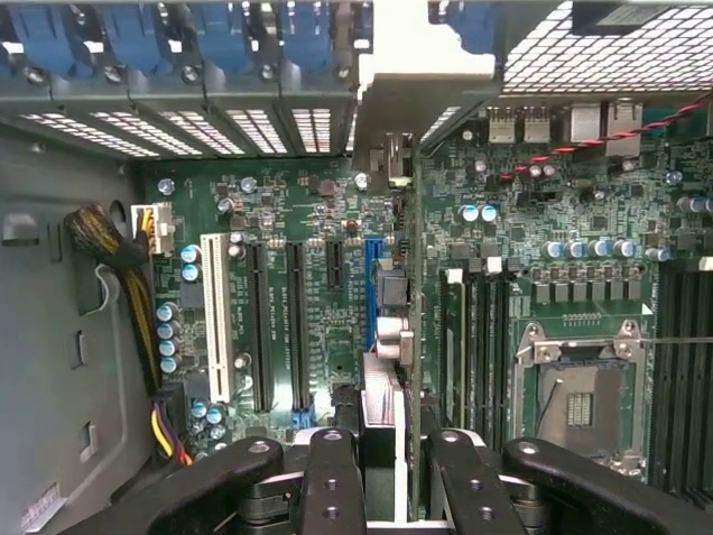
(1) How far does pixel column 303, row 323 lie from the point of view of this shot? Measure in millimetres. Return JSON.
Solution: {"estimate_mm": 229}
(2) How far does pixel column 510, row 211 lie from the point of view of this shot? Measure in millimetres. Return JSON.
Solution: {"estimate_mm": 236}
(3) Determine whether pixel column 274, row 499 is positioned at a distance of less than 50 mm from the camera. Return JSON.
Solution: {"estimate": false}
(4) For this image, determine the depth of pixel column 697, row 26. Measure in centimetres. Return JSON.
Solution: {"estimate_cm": 13}
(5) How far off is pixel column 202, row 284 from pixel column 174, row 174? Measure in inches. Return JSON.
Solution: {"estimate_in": 2}
